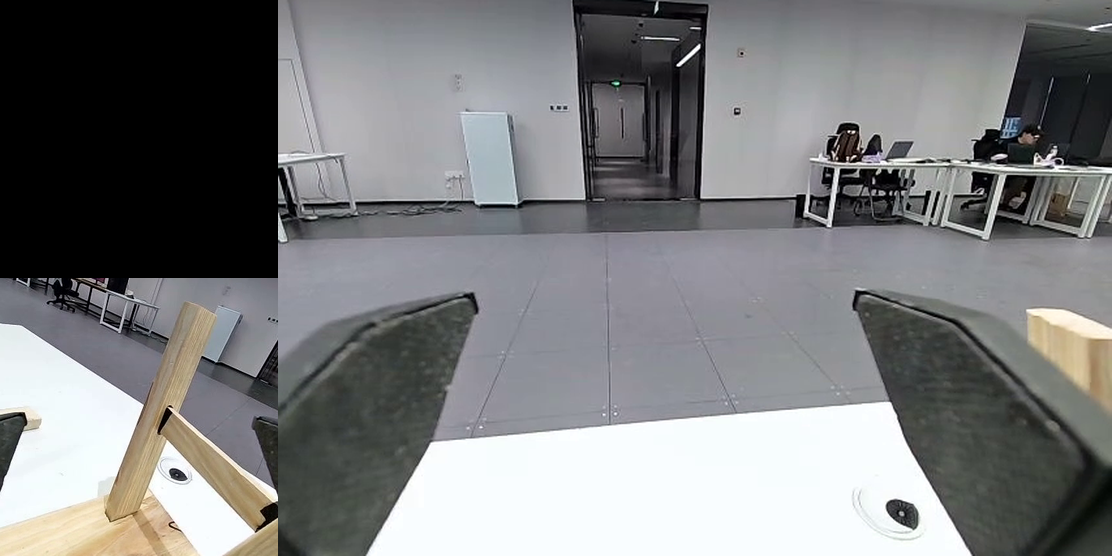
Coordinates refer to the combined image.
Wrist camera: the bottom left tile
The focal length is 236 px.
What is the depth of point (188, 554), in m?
0.23
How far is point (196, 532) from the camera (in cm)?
28.1
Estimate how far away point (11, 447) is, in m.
0.08
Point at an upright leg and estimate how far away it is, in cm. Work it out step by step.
Location: (160, 410)
Opposite edges: (120, 518), (201, 306)
Apparent size = √((201 − 120)² + (518 − 306)²) = 227 px
True size ≈ 21.2 cm
Depth = focal length × true size ÷ apparent size = 236 × 21.2 ÷ 227 = 22.0 cm
